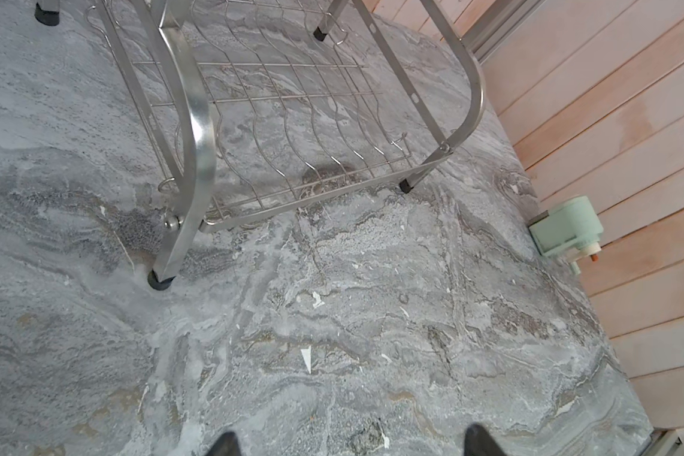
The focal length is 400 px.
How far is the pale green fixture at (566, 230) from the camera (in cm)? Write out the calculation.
Physical size ≈ 8.1 cm
Opposite edges: (554, 207), (581, 257)
Size in pixels = √((581 - 554)² + (257 - 207)²) = 57 px
Distance from the camera = focal length · physical size / size in pixels = 400 · 8.1 / 57 = 56.8 cm
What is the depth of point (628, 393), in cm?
60.0
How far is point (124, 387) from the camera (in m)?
0.250
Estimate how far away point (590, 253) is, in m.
0.594
